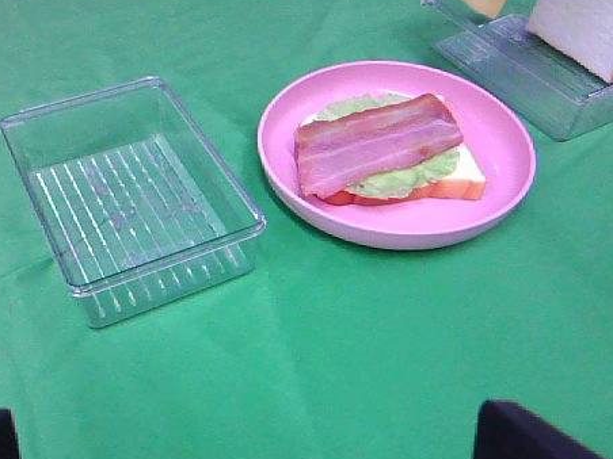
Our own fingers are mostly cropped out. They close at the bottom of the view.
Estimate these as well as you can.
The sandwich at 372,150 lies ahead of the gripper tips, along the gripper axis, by 40.5 centimetres.
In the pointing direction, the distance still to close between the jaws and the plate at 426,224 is 37.5 centimetres.
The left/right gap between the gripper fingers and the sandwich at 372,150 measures 10.3 centimetres to the right.
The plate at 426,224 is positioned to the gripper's right.
